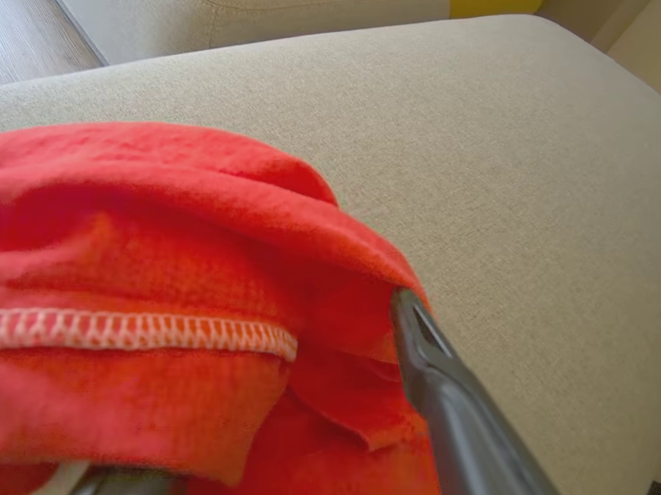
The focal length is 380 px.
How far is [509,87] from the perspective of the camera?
0.461 meters

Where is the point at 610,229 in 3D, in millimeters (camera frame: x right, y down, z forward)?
(251, -16, 352)

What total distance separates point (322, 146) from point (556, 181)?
232mm

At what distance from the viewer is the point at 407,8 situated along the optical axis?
582 mm

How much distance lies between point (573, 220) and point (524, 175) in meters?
0.057

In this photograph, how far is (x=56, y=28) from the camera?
842 millimetres

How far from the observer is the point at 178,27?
0.482m

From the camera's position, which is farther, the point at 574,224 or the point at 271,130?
the point at 574,224

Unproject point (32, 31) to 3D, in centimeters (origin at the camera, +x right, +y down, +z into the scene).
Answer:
(-68.6, -50.0, 81.8)

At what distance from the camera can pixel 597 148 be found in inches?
17.06

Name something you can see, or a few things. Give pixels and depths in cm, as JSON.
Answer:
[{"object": "seat", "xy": [514, 154], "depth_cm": 38.1}]

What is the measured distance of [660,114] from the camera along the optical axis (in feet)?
1.770

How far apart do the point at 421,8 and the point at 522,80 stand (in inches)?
8.93

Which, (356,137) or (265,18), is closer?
(356,137)

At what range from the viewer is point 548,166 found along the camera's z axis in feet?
1.263

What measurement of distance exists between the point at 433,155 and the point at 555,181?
0.416 feet

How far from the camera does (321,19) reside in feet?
1.638

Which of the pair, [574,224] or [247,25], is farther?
[247,25]
